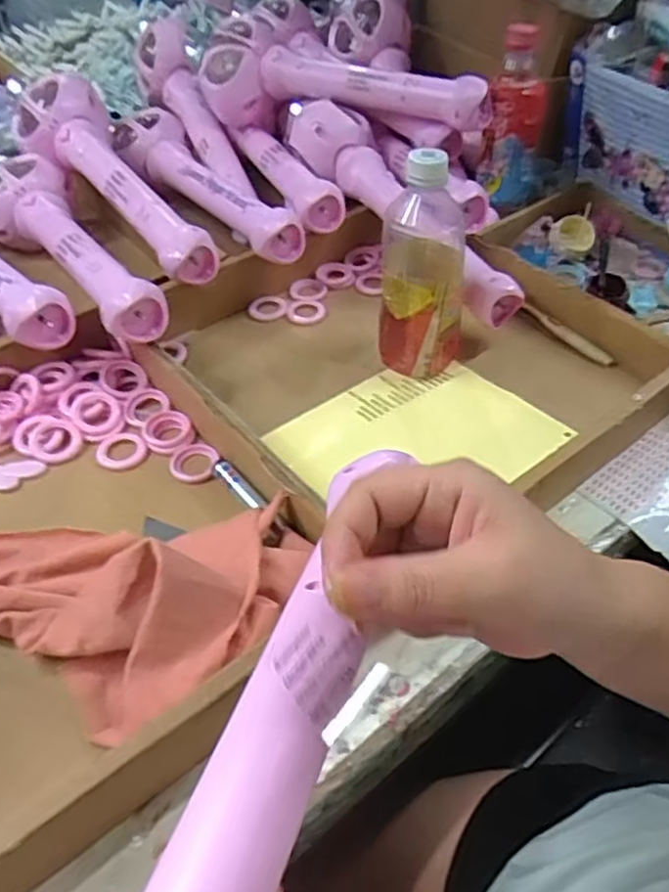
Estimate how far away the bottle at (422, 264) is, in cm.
57.1
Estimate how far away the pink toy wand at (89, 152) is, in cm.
67.8
